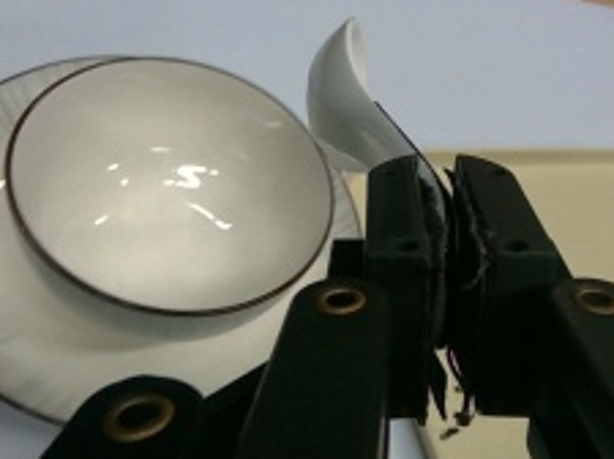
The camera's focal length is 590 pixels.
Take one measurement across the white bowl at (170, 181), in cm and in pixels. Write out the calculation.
Actual size: about 11.2 cm
Edges: (12, 146), (327, 225)
Apparent size = sqrt((327 - 12)^2 + (225 - 146)^2) = 325 px
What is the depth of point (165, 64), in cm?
24.1
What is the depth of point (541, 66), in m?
0.53
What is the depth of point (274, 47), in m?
0.39
